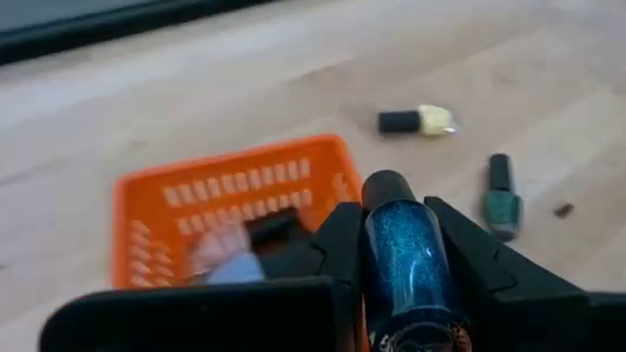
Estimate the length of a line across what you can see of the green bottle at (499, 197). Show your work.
Actual size: about 2.2 cm
Endpoints: (483, 197), (519, 197)
Apparent size = 519 - 483 = 36 px
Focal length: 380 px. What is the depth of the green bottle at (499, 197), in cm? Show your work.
Distance = focal length * actual size / apparent size = 380 * 2.2 / 36 = 23.2 cm
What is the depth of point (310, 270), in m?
0.064
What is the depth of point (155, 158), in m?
0.255
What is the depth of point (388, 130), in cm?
28.5
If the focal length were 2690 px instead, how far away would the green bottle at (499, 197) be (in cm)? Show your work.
Distance = focal length * actual size / apparent size = 2690 * 2.2 / 36 = 164.4 cm
